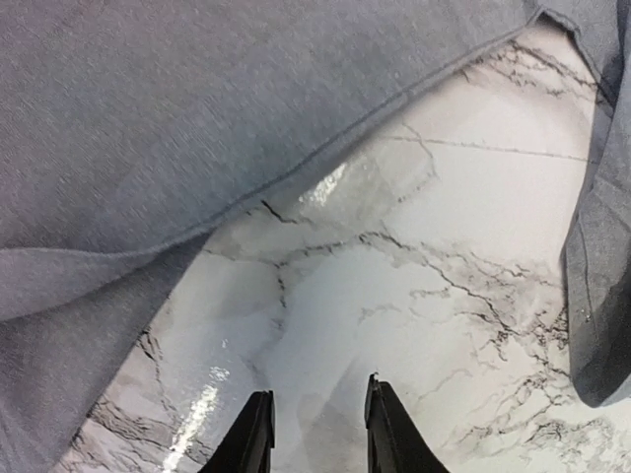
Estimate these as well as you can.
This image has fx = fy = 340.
### Estimate the distance from the camera to the grey cloth @ 197,128. Use mm. Leave out the unit.
109

### Estimate the distance from the camera to the point at 224,420. Use mm. Leave out the unit.
114

### Estimate the distance from the camera to the point at 367,317. Use mm. Leave out the unit.
115

### Estimate the distance from the camera to the point at 501,222. Use mm. Leave out the unit.
115

### Estimate the distance from the camera to the point at 42,84. Use mm. Leave out the unit.
107

